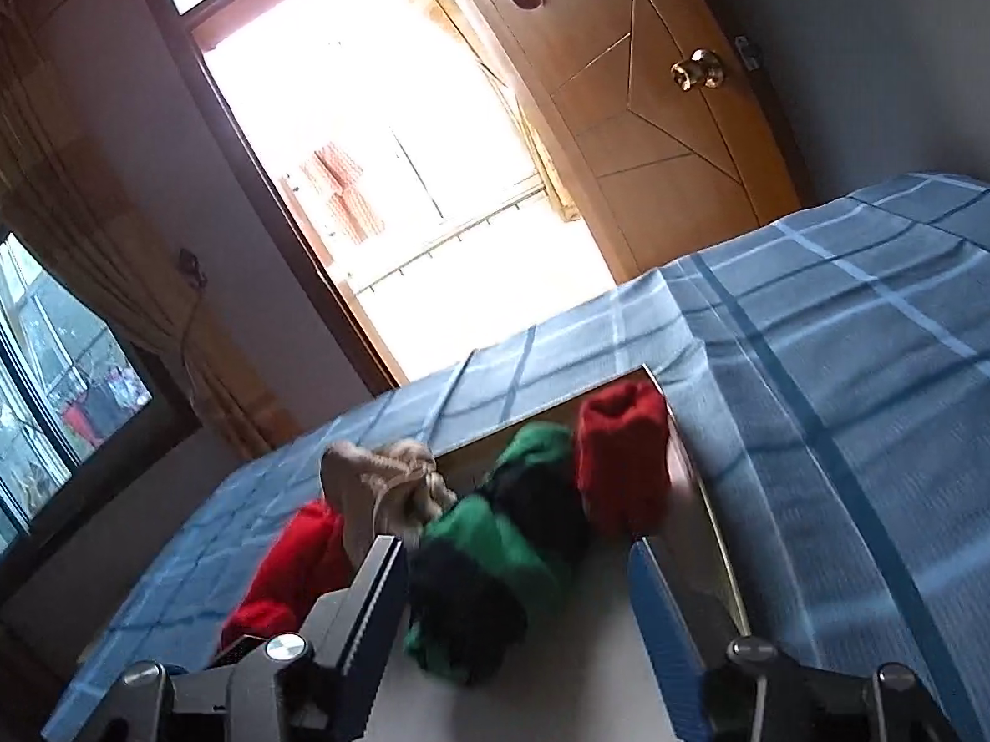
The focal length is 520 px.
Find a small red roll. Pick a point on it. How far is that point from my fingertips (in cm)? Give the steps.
Where the fingertips would meet: pixel (518, 558), depth ~ 12.9 cm
Small red roll: pixel (623, 453), depth ~ 22.2 cm
Ahead = object depth - fingertip depth = 22.2 - 12.9 = 9.3 cm
Right of the fingertips ~ 4.7 cm
Down from the fingertips ~ -2.0 cm
Straight-line distance = sqrt(ahead**2 + right**2 + down**2) = sqrt(9.3**2 + 4.7**2 + (-2.0)**2) = 10.6 cm
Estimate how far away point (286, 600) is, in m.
0.27
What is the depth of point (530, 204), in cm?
235.1
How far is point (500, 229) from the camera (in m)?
2.36
